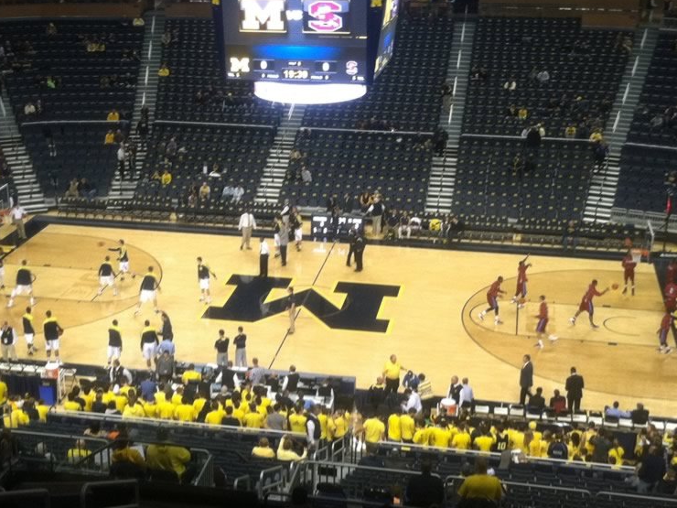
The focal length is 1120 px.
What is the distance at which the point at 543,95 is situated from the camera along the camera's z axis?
41.8 metres

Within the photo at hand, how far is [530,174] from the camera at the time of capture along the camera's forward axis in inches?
1550

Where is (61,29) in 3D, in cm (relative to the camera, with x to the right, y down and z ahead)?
(-1131, -916, 4563)

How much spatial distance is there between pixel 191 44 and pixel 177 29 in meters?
1.25

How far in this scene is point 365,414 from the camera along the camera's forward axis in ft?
79.8

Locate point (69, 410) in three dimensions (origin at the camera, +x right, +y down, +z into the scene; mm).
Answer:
(-5265, 3058, 21660)

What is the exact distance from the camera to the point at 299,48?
28973mm

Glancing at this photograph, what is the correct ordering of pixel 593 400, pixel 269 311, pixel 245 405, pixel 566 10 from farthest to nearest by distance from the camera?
pixel 566 10, pixel 269 311, pixel 593 400, pixel 245 405

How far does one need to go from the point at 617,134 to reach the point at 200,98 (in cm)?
1539

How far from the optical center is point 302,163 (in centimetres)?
4050

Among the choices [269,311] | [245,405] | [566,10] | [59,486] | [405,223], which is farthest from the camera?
[566,10]

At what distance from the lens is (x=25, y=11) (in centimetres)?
4597

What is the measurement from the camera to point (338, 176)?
132 ft

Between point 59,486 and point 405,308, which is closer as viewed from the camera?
point 59,486

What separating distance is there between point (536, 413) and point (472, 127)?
19.2 m

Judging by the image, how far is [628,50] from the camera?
1682 inches

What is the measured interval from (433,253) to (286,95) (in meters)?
8.74

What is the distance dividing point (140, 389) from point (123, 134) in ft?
67.2

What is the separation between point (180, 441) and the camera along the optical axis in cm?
1864

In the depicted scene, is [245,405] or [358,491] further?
[245,405]

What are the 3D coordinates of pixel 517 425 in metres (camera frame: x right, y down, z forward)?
(3.59, 3.44, 22.75)

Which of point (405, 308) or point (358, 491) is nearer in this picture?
point (358, 491)

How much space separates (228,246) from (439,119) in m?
10.2
